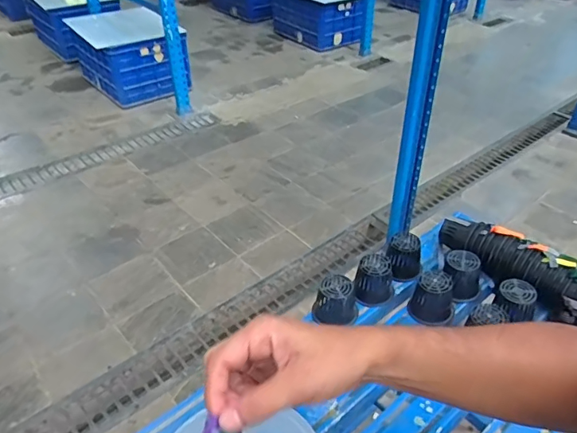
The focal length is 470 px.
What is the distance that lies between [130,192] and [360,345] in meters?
2.412

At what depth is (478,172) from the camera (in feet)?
8.793

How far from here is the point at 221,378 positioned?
35.2 centimetres

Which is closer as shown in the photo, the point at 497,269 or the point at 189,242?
the point at 497,269

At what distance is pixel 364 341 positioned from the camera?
0.361m

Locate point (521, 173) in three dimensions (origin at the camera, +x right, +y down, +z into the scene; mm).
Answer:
(1321, -245, 2606)

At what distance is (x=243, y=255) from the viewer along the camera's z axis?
2155mm

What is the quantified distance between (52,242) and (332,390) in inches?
86.25

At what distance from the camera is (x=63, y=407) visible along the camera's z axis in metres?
1.595

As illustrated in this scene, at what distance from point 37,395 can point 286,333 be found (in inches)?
63.41

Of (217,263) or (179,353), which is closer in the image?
(179,353)

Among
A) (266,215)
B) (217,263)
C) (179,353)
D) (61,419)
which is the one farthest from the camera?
(266,215)

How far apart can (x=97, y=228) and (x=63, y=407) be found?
0.940 meters

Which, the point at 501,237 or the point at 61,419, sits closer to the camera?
the point at 501,237

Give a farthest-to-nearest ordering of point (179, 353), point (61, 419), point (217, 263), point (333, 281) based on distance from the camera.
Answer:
point (217, 263) > point (179, 353) > point (61, 419) > point (333, 281)

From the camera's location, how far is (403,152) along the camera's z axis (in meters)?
1.937

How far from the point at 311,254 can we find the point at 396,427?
152.5cm

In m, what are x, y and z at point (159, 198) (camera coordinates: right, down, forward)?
(-0.670, -0.093, 2.506)

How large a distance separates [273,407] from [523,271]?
2.056 feet

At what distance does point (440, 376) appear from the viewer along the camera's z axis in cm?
37.6

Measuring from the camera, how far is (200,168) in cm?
269.3

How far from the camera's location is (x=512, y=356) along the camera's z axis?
1.231 ft

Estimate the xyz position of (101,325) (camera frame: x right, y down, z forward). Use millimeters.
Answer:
(-729, 428, 1887)
